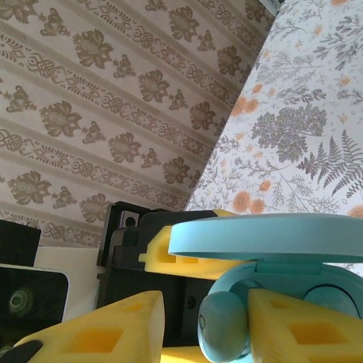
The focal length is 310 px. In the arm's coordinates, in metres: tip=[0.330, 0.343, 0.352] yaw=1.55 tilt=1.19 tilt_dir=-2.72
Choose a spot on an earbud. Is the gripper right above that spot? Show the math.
Earbud: at (223, 329)
Going straight down, the gripper lands at: (206, 303)
Error right in the picture ≈ 0.006 m
Error up in the picture ≈ -0.007 m
Picture right, in the arm's axes = (cos(yaw), sin(yaw)) = (cos(1.55), sin(1.55)) = (0.021, 1.000)
Picture up, in the arm's axes = (-sin(yaw), cos(yaw)) = (-1.000, 0.021)
Move = error right × picture right + error up × picture up = 0.006 × (0.021, 1.000) + (-0.007) × (-1.000, 0.021) = (0.007, 0.006) m
New position = tip + move = (0.330, 0.343) + (0.007, 0.006) = (0.337, 0.349) m
Distance to move = √(0.007² + 0.006²) = 0.009 m
Lined up (within 0.02 m)? 0.009 < 0.02, so yes
